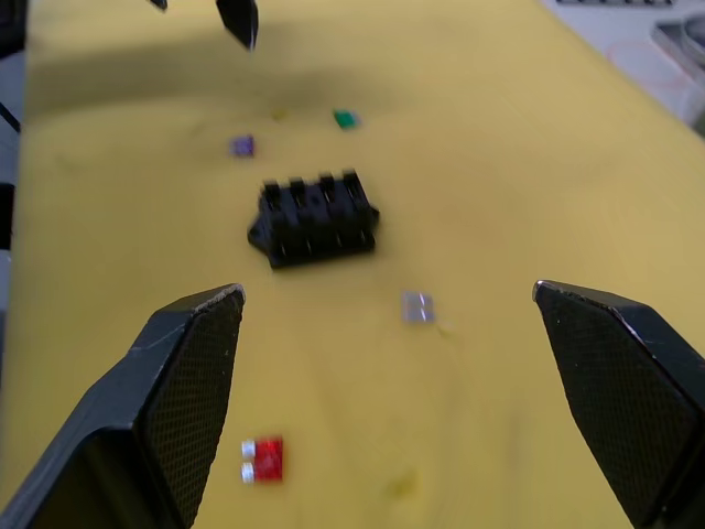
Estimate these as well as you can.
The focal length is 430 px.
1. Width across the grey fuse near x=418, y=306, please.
I'd estimate 0.6in.
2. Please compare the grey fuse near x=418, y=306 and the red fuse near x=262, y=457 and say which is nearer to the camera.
The red fuse is nearer.
